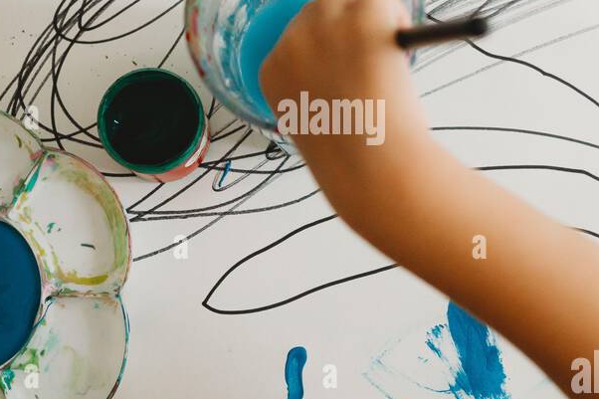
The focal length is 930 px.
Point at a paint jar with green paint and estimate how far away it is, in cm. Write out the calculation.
Pixel: (153, 124)
Edge pixels: (116, 80), (192, 171)
Size in the image = √((192 − 116)² + (171 − 80)²) = 119 px
True size ≈ 5.3 cm
Depth = focal length × true size / size in the image = 930 × 5.3 / 119 = 41.4 cm
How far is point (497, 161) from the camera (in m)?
0.440
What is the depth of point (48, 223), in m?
0.426
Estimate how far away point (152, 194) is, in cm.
43.8
